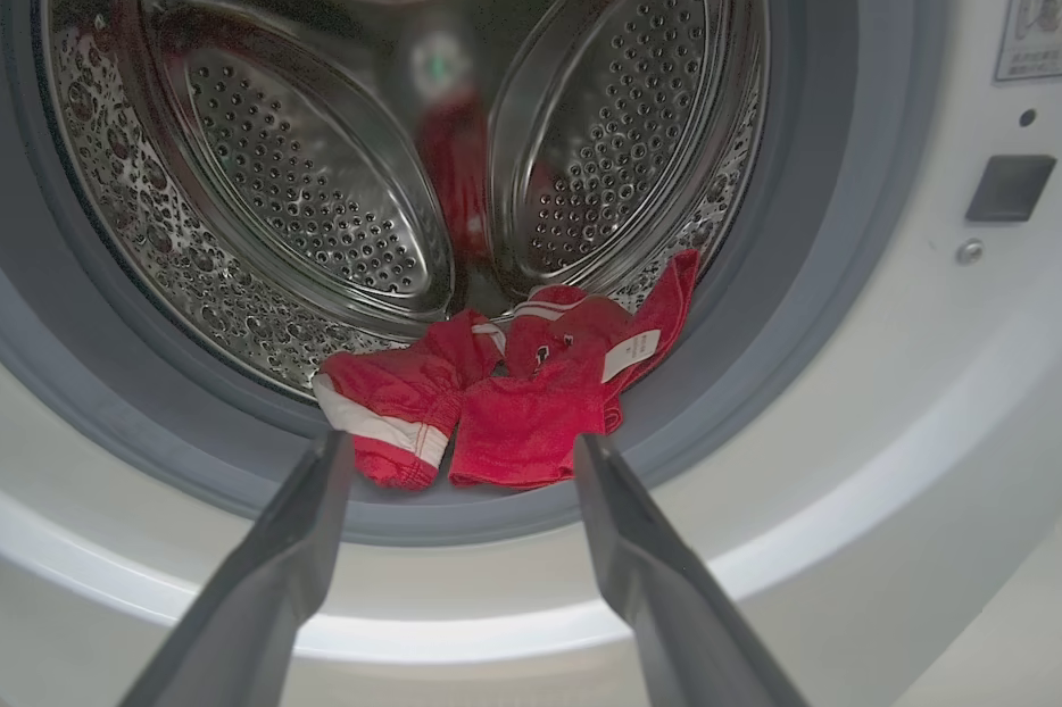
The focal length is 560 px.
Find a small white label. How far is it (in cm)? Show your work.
Location: (632, 351)
Opposite edges: (604, 368), (660, 335)
Size in the image = sqrt((660 - 604)**2 + (368 - 335)**2) = 65 px
Actual size ~ 3.0 cm
Depth = focal length * actual size / size in the image = 560 * 3.0 / 65 = 25.8 cm
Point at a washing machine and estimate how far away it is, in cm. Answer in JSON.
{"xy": [965, 306], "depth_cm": 19.6}
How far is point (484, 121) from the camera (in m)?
0.468
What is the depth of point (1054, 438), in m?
0.217
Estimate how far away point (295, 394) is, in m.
0.310
